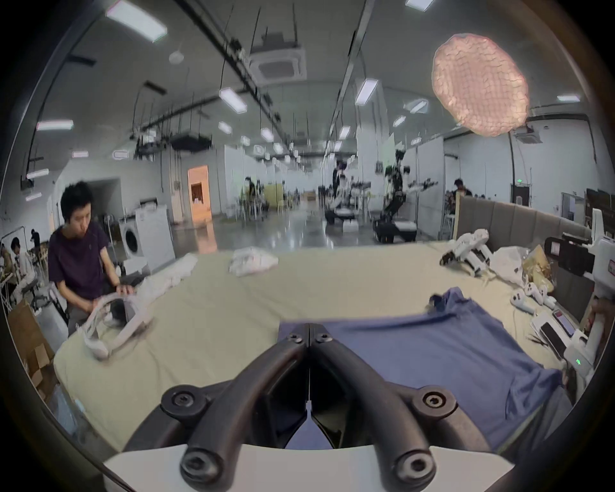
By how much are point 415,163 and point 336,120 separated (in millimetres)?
4551

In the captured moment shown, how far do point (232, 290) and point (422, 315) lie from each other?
666 millimetres

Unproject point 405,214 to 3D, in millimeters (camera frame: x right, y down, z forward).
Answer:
(2260, -742, 3785)

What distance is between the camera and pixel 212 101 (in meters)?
3.32

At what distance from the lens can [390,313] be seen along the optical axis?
485 millimetres

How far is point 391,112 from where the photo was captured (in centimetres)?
530.6

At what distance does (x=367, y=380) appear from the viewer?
0.184 ft

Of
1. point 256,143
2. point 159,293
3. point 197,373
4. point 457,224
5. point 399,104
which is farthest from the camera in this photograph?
point 256,143

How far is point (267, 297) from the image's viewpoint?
0.60 m

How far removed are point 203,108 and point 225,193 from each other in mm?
3528

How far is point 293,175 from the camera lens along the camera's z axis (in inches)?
275.34

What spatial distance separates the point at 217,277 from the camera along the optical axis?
0.77 metres

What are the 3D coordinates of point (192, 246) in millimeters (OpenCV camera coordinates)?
(-2301, 1, 3177)

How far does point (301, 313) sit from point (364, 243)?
2.44m

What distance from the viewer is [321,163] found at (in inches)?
273.15

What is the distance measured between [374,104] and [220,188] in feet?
21.04

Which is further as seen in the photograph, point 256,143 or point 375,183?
point 256,143

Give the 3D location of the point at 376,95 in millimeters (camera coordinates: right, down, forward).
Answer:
(2393, -5248, 4553)

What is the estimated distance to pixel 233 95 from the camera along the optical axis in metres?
3.03

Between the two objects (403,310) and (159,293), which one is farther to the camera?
(159,293)

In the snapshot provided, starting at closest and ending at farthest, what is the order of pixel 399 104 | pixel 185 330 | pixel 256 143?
pixel 185 330 < pixel 399 104 < pixel 256 143

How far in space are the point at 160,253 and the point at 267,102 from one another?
269.62 inches

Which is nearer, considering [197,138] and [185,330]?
[185,330]
